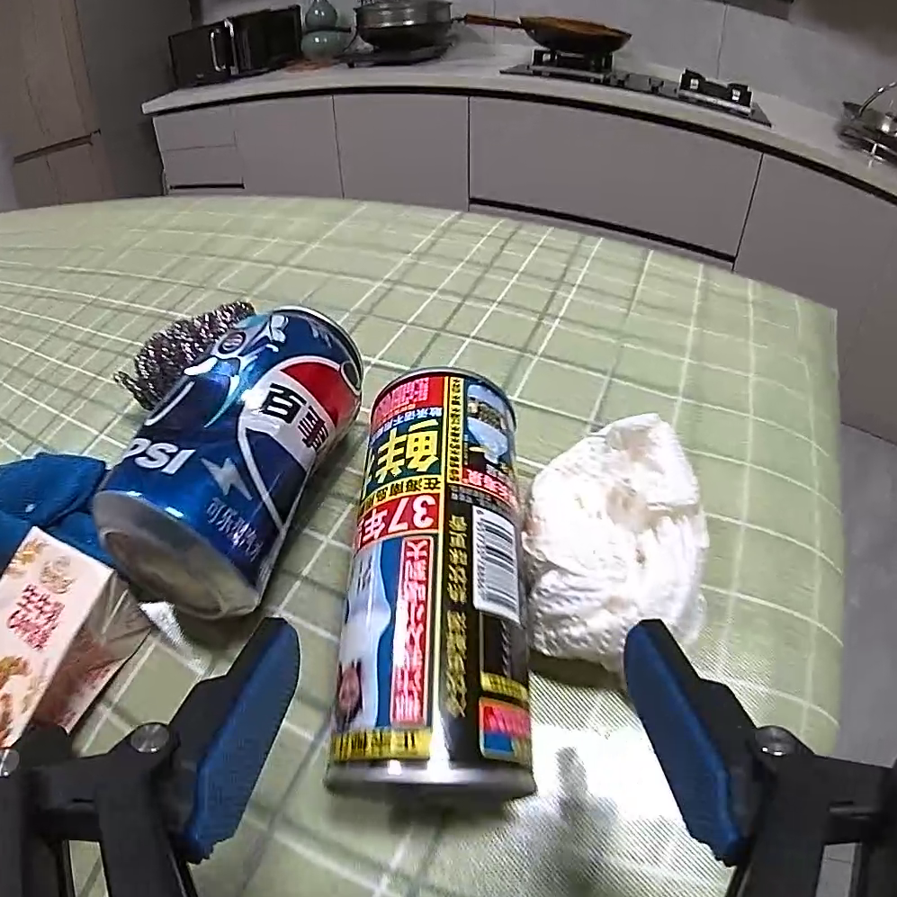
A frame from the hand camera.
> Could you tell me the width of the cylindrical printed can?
4.6cm.
